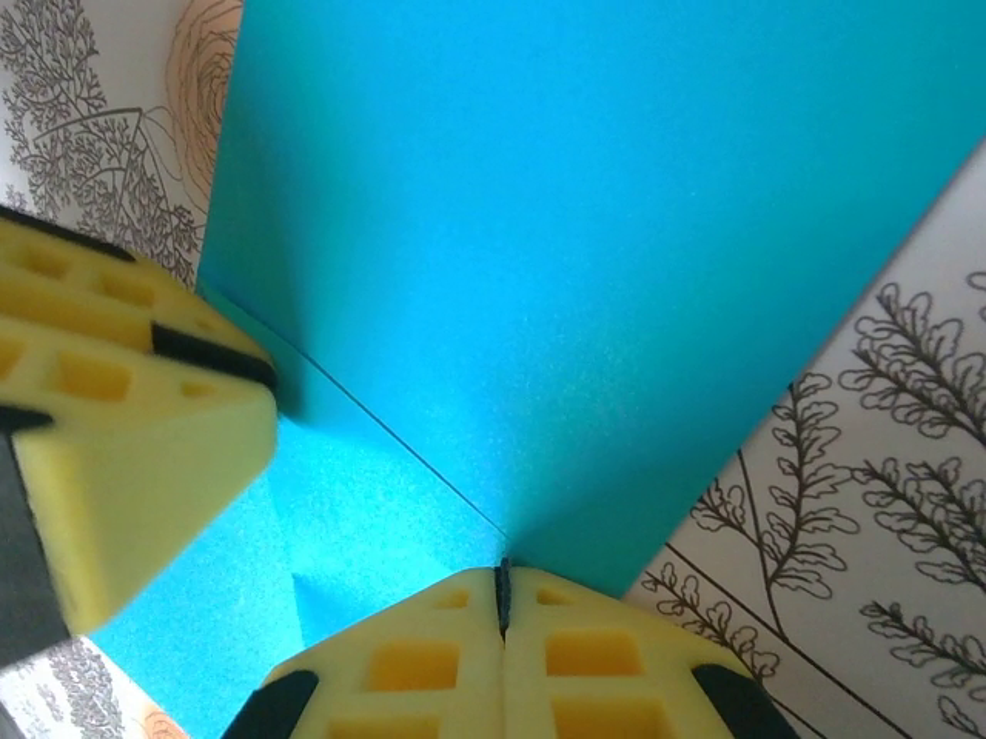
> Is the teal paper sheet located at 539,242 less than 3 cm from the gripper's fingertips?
No.
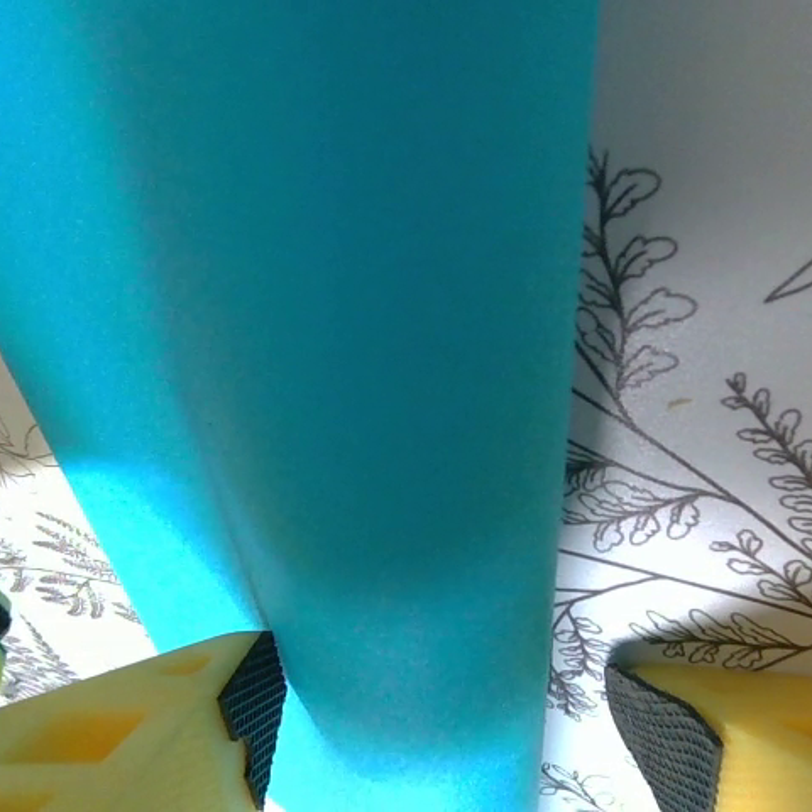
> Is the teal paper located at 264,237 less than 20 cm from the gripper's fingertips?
Yes.
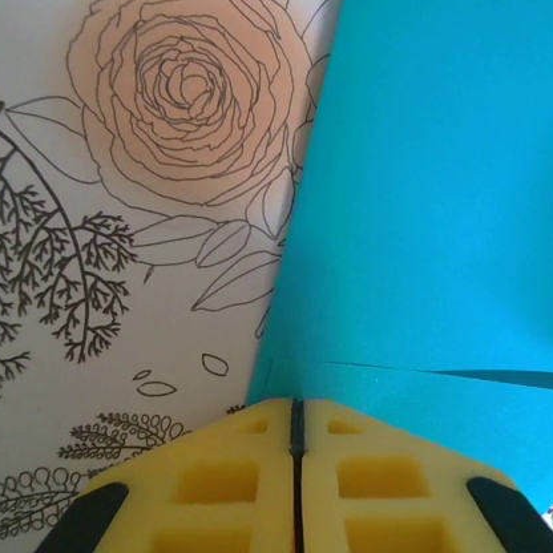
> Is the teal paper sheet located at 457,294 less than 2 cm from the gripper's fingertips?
No.
